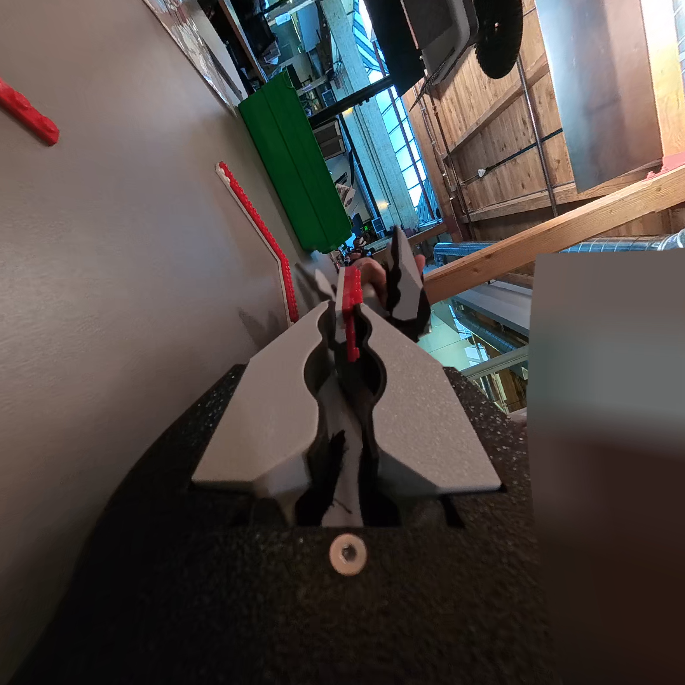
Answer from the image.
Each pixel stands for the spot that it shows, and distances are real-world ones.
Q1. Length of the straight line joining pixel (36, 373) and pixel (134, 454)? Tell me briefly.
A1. The distance of pixel (36, 373) from pixel (134, 454) is about 3.4 centimeters.

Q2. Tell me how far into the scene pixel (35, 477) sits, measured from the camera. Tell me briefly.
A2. Pixel (35, 477) is at a depth of 7.2 centimeters.

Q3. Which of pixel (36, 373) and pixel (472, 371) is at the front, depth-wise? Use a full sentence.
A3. Between pixel (472, 371) and pixel (36, 373), the nearer to the camera turns out to be pixel (36, 373).

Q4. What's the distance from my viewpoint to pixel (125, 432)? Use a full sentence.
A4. From the look of it, pixel (125, 432) is 9.7 centimeters from the camera.

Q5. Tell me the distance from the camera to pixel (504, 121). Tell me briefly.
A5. Measured from the camera, pixel (504, 121) is 420.9 centimeters away.

